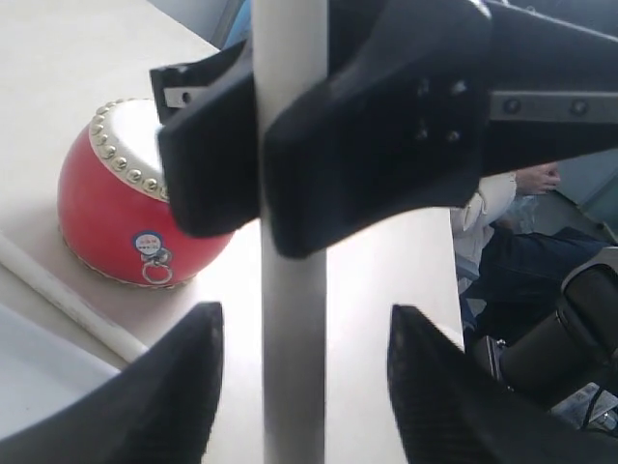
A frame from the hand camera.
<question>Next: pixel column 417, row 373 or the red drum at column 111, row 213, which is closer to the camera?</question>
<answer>pixel column 417, row 373</answer>
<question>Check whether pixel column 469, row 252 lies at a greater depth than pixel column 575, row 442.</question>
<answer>yes</answer>
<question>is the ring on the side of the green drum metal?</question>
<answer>Looks like metal, but the drum is red.</answer>
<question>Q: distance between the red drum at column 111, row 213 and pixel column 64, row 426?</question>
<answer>268 mm</answer>
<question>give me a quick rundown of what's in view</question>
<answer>Black gripper fingers are holding a pale stick upright in front of the camera. Behind it, a red drum with a white top and a second pale stick sit on a light tabletop. Someone in dark trousers is partly visible in the background on the right.</answer>
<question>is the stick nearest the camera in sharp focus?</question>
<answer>No, it's soft and blurry up close.</answer>
